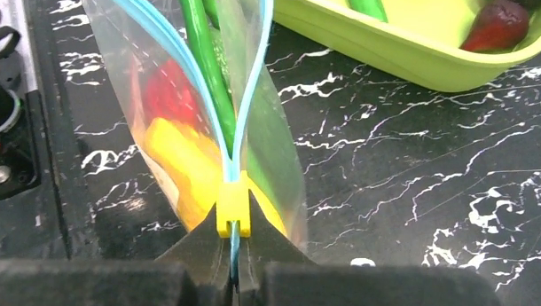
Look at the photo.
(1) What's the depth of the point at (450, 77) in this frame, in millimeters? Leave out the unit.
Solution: 360
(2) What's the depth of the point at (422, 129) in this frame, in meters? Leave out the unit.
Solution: 0.385
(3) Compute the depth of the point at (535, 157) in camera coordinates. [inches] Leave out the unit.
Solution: 14.5
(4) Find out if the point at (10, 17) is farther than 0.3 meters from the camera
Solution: Yes
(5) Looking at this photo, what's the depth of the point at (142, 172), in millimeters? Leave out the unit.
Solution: 371
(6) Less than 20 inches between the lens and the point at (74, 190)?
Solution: Yes
